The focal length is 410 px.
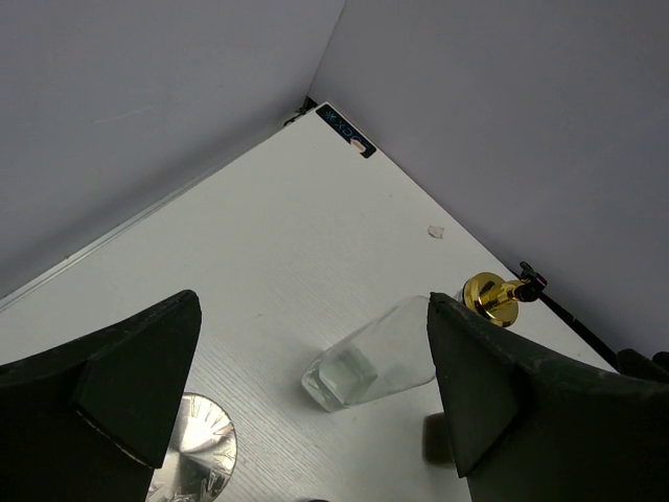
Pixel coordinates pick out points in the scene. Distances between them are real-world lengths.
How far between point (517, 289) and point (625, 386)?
160mm

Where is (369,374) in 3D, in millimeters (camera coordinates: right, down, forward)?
(36, 99, 340)

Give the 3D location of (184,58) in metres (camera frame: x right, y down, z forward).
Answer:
(-0.132, -0.183, 0.378)

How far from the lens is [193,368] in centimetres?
40.8

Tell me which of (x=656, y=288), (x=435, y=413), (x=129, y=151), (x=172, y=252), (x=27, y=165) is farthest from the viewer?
(x=656, y=288)

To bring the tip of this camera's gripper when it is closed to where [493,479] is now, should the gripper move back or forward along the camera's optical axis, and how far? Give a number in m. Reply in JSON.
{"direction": "back", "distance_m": 0.060}

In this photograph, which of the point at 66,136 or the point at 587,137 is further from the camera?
the point at 587,137

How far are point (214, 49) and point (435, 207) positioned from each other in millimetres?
394

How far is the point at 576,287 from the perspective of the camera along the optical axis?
0.643 m

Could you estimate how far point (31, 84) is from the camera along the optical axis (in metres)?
0.276

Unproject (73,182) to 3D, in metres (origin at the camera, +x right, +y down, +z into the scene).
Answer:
(-0.236, -0.067, 0.379)

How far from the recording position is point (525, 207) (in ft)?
1.974

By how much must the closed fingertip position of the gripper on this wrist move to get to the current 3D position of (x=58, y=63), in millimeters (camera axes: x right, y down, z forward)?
(-180, -149, 131)

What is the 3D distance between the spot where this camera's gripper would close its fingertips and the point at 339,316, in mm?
352

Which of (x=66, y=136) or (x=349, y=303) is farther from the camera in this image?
(x=349, y=303)

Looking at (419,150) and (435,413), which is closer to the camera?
(435,413)

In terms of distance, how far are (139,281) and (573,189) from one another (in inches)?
21.83

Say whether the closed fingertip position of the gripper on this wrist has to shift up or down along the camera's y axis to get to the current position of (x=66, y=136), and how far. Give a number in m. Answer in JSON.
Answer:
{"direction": "up", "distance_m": 0.114}

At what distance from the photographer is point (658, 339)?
0.626 m

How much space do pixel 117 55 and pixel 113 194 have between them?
16.9 centimetres

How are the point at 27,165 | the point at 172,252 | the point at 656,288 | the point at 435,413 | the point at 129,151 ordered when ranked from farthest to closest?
1. the point at 656,288
2. the point at 435,413
3. the point at 172,252
4. the point at 129,151
5. the point at 27,165

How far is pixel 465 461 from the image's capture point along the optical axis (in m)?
0.107

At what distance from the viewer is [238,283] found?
1.530ft

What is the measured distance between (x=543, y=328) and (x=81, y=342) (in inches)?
25.77

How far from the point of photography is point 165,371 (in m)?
0.119

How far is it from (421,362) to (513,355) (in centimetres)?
21.2

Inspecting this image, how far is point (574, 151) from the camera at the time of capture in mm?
518
